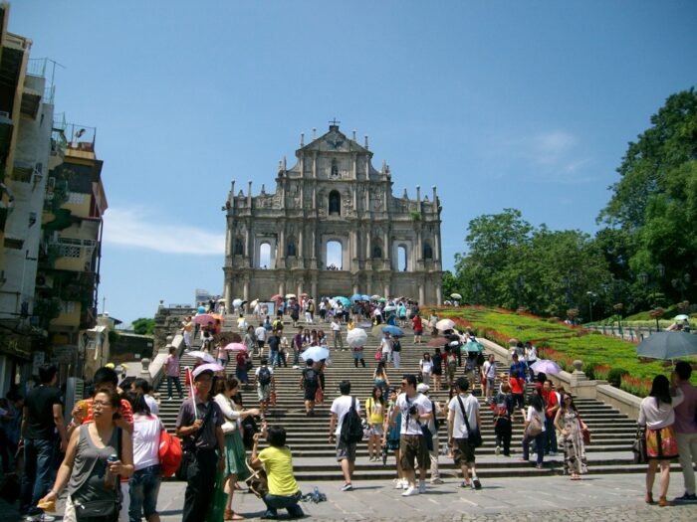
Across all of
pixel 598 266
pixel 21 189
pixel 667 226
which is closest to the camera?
pixel 21 189

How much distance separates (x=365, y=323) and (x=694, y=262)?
73.5 ft

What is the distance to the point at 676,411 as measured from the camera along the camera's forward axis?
844cm

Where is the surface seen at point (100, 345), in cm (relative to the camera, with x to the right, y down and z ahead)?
(-1599, 545, 4344)

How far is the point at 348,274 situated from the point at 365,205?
5842 mm

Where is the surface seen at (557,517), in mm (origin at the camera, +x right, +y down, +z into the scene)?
(2339, 2881, 7570)

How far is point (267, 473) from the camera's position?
8.27m

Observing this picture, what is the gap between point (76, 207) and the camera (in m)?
28.9

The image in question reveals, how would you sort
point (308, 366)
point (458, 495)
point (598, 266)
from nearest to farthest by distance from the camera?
point (458, 495)
point (308, 366)
point (598, 266)

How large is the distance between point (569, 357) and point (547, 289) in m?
26.8

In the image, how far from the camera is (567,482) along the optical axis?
36.2 feet

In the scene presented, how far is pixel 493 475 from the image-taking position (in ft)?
40.3

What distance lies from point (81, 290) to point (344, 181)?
29.3 meters

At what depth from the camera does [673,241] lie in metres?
41.2

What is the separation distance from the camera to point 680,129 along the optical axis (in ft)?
152

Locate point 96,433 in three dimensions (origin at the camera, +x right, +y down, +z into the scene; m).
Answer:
(-1.87, 1.27, 4.99)

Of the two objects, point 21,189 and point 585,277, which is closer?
point 21,189

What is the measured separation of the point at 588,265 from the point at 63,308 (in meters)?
35.2

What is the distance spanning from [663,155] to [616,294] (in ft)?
38.1

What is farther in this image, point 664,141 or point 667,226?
point 664,141

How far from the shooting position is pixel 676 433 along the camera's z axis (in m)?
8.42

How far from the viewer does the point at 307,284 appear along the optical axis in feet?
171

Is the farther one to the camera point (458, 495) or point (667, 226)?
point (667, 226)
